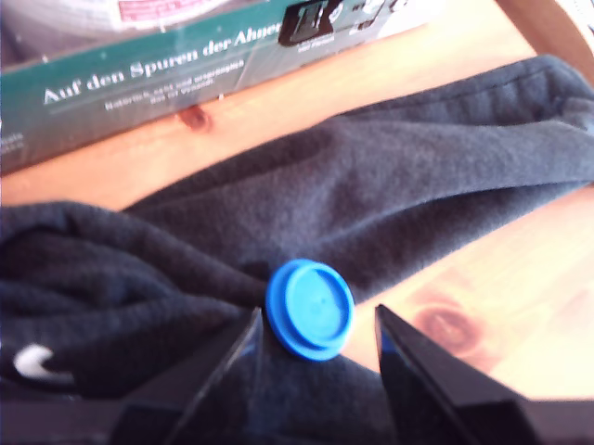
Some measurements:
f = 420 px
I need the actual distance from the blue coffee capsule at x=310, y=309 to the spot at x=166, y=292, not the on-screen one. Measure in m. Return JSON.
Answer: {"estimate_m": 0.046}
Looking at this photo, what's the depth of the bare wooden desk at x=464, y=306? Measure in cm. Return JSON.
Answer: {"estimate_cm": 18.4}
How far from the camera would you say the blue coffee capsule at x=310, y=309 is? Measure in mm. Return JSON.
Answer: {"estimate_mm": 139}
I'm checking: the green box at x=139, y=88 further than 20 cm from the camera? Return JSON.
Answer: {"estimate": false}
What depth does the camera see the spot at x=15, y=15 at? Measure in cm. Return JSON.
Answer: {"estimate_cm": 12.7}
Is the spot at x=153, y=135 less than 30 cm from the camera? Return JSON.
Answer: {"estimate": true}
